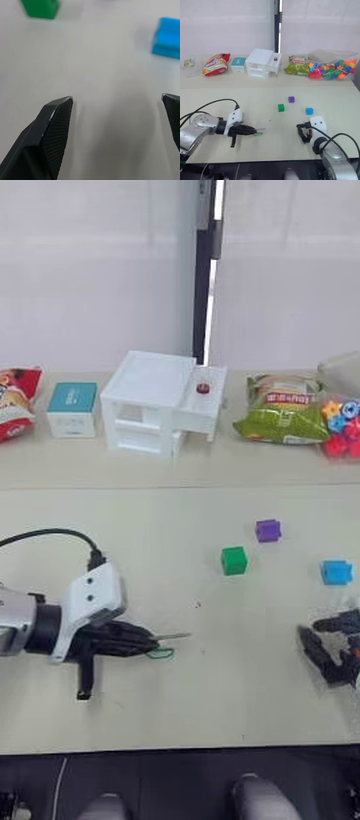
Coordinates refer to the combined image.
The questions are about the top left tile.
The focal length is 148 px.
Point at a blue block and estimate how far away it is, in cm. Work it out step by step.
Location: (175, 37)
Endpoints: (171, 57), (179, 19)
Apparent size = √((179 − 171)² + (57 − 19)²) = 39 px
True size ≈ 3.0 cm
Depth = focal length × true size / apparent size = 148 × 3.0 / 39 = 11.4 cm
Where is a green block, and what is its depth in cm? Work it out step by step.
Location: (40, 7)
Endpoints: (24, 9), (58, 9)
Apparent size = 58 − 24 = 34 px
True size ≈ 3.4 cm
Depth = focal length × true size / apparent size = 148 × 3.4 / 34 = 14.8 cm
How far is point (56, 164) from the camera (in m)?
0.069
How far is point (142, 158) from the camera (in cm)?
9.4
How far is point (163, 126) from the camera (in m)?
0.102
